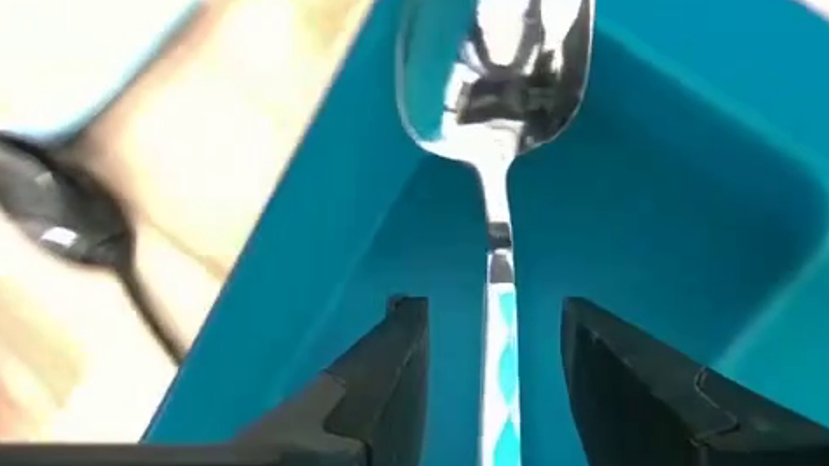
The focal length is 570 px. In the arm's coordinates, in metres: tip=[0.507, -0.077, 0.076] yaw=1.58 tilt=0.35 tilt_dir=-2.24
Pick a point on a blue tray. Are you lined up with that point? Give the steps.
Blue tray: pixel (719, 252)
Spot straight below the gripper: (546, 266)
Error right in the picture ≈ 0.047 m
Error up in the picture ≈ 0.007 m
Picture right, in the arm's axes = (cos(yaw), sin(yaw)) = (cos(1.58), sin(1.58)) = (-0.009, 1.000)
Picture up, in the arm's axes = (-sin(yaw), cos(yaw)) = (-1.000, -0.009)
Move = error right × picture right + error up × picture up = 0.047 × (-0.009, 1.000) + 0.007 × (-1.000, -0.009) = (-0.007, 0.047) m
New position = tip + move = (0.507, -0.077) + (-0.007, 0.047) = (0.500, -0.030) m
Length of the move = √((-0.007)² + 0.047²) = 0.048 m
Lined up (within 0.02 m)? 0.048 ≥ 0.02, so no
